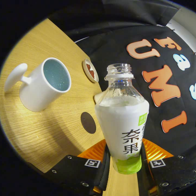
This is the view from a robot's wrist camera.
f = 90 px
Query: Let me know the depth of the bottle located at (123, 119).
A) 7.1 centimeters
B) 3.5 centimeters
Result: A
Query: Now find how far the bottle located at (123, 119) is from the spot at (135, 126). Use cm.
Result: 1.5 centimeters
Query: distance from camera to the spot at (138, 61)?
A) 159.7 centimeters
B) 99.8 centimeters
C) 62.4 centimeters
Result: C
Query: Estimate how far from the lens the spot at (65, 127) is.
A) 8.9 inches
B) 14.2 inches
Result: A
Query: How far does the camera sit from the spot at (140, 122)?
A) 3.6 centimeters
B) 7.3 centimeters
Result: B
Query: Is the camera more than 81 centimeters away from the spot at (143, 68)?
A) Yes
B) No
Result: B
